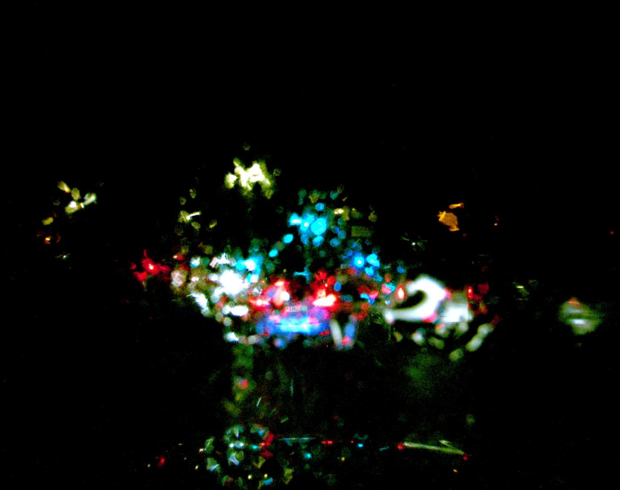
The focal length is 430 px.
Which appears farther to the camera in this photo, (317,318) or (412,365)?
(412,365)

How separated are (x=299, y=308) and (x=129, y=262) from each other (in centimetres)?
311

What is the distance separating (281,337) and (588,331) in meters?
5.94

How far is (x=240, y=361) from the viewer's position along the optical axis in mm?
7435

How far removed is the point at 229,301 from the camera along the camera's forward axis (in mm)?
22364

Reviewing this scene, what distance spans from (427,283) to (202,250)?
4.78m

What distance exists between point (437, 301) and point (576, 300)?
8.49ft

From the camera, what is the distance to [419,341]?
881cm

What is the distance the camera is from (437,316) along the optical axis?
8848mm

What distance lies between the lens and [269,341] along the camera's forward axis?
26.1 feet

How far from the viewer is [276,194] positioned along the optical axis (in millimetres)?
75111

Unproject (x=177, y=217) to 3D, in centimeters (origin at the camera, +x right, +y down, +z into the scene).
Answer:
(-206, -43, 665)

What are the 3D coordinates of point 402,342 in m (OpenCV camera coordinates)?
(1.94, 2.01, 8.85)

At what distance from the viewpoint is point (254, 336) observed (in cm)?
795

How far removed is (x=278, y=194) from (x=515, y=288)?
2668 inches

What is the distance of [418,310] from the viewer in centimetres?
889

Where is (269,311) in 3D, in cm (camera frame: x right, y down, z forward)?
(-77, 123, 796)

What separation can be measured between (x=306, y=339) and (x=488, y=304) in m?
3.97

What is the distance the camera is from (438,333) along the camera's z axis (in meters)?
8.81
